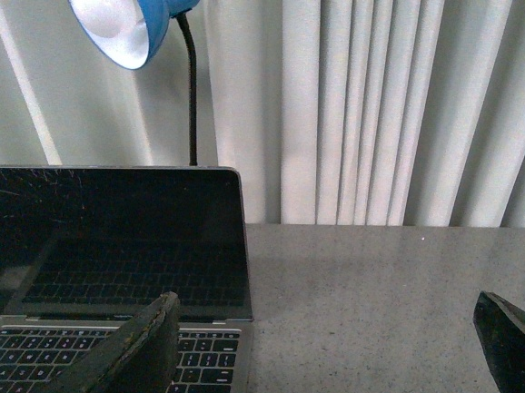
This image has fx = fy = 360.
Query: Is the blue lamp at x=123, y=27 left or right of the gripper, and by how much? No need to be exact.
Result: 18cm to the left
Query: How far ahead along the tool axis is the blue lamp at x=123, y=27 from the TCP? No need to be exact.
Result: 33cm
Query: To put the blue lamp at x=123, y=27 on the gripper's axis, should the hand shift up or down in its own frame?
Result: up
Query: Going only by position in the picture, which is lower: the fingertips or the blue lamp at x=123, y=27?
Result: the fingertips
